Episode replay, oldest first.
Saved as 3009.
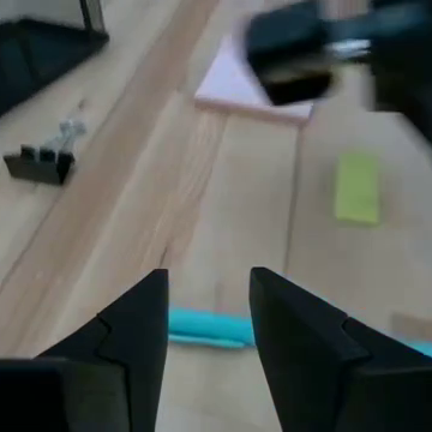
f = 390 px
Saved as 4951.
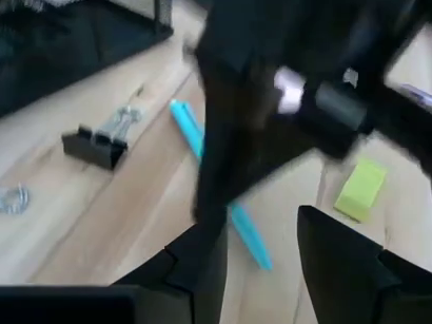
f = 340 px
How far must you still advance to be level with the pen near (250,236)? ~65 mm
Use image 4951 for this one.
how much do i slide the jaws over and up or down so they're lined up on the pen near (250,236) left: 2 mm / down: 45 mm
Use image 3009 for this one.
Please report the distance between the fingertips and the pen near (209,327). ~46 mm
